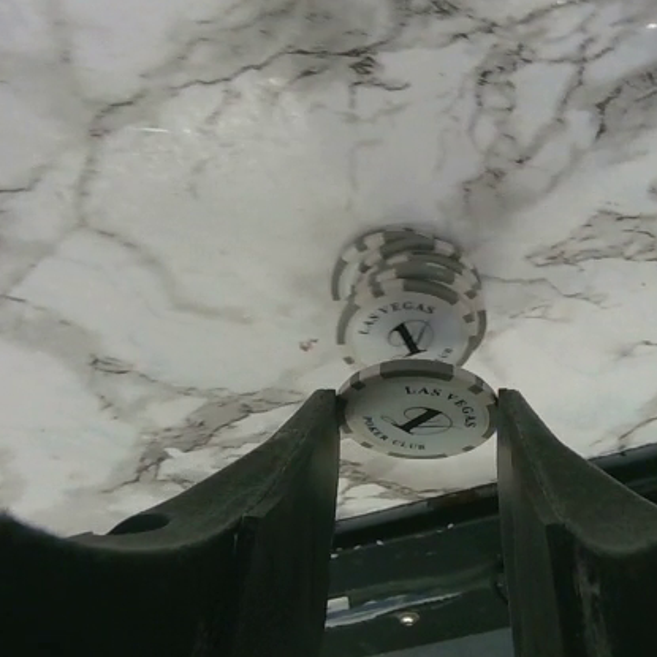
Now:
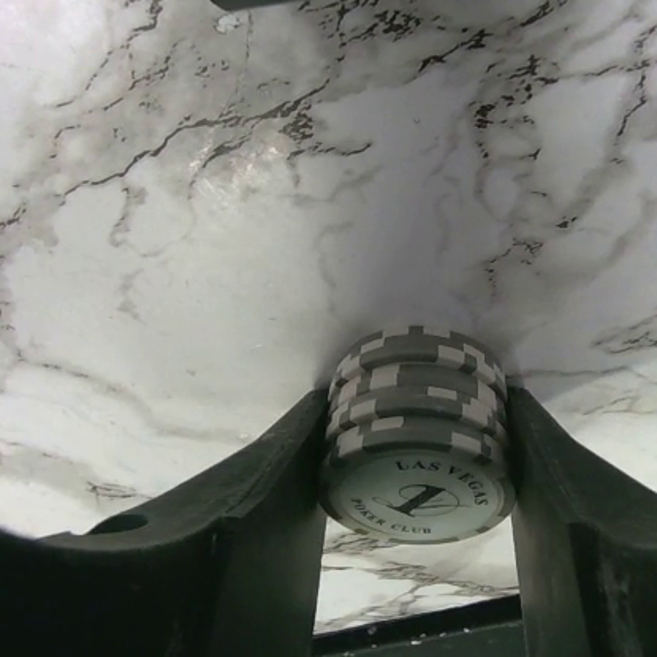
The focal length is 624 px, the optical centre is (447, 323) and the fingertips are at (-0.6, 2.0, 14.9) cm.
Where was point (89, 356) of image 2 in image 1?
[142, 228]
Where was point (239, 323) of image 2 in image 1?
[275, 211]
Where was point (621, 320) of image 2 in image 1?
[546, 240]
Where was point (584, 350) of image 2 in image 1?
[519, 262]
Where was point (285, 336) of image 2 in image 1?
[306, 226]
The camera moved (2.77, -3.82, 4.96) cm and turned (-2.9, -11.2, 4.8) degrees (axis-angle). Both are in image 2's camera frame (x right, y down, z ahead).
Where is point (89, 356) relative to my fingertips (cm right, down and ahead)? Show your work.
In image 1: (142, 228)
Lens distortion: small
With the camera's turn undone = (142, 228) rotated by (2.9, 11.2, -4.8) degrees = (272, 223)
Shift in x = 272 − 89 = 183 px
Pixels from centre = 272 − 447 = -175 px
Depth = (focal length × move right − pixels from centre × move ahead) / shift = (624 × 2.77 − (-175) × 4.96) / 183 = (1728.48 − (-868)) / 183 = 2596.48 / 183 = 14.2 cm
Right of the camera = (x − centre x) × depth / focal length = (89 − 447) × 14.2 / 624 = -8.1 cm
Down from the camera = (y − centre y) × depth / focal length = (356 − 323) × 14.2 / 624 = 0.8 cm
From the fingertips = (right, down, depth) − fingertips = (-8.1, 0.8, 14.2) − (-0.6, 2.0, 14.9) = (-7.5, -1.2, -0.7) cm
Would the fingertips close on that exact spot? no
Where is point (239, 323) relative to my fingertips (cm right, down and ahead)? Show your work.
In image 1: (275, 211)
Lens distortion: small
With the camera's turn undone = (275, 211) rotated by (2.9, 11.2, -4.8) degrees = (390, 192)
Shift in x = 390 − 239 = 151 px
Pixels from centre = 390 − 447 = -57 px
Depth = (focal length × move right − pixels from centre × move ahead) / shift = (624 × 2.77 − (-57) × 4.96) / 151 = (1728.48 − (-282.72)) / 151 = 2011.2 / 151 = 13.3 cm
Right of the camera = (x − centre x) × depth / focal length = (239 − 447) × 13.3 / 624 = -4.4 cm
Down from the camera = (y − centre y) × depth / focal length = (323 − 323) × 13.3 / 624 = 0.0 cm
From the fingertips = (right, down, depth) − fingertips = (-4.4, 0.0, 13.3) − (-0.6, 2.0, 14.9) = (-3.8, -2.0, -1.6) cm
Would the fingertips close on that exact spot? no
